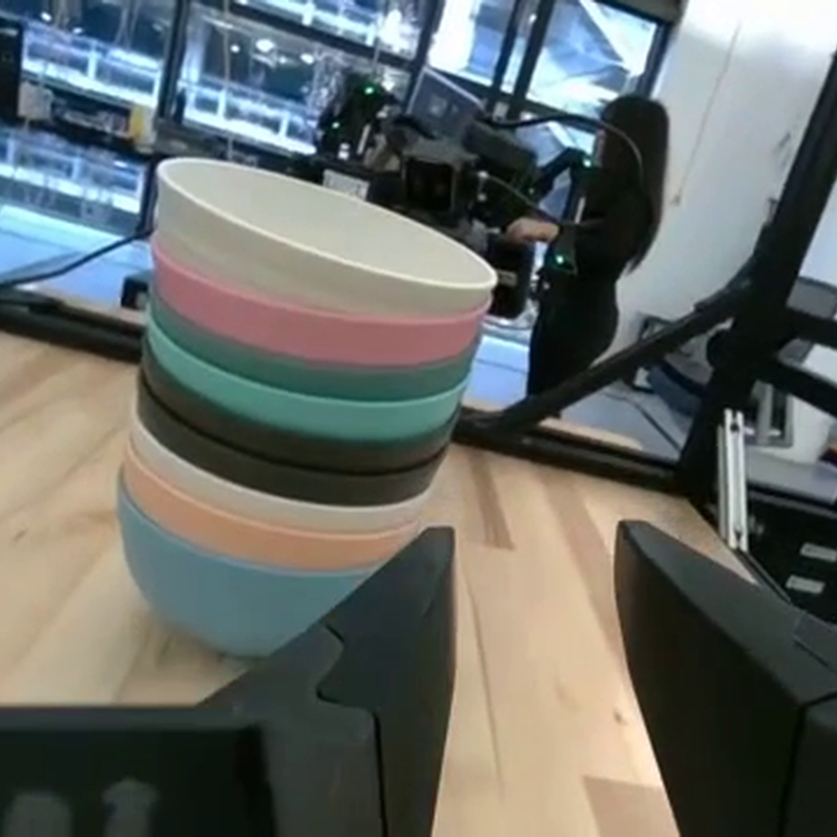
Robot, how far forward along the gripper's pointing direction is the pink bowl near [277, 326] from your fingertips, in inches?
6.7 inches

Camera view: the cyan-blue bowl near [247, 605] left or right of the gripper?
Left

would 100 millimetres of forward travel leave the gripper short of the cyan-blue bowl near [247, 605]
Yes

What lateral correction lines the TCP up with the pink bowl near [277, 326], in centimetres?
Left by 7.7 centimetres

